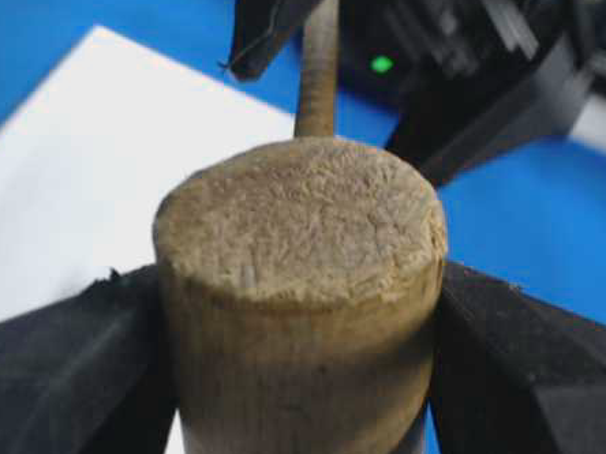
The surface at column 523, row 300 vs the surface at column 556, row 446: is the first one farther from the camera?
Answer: yes
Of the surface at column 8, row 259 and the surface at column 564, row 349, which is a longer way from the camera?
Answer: the surface at column 8, row 259
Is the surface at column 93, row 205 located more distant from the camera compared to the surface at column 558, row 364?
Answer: yes
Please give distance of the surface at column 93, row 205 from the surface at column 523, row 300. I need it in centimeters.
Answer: about 35.7 cm
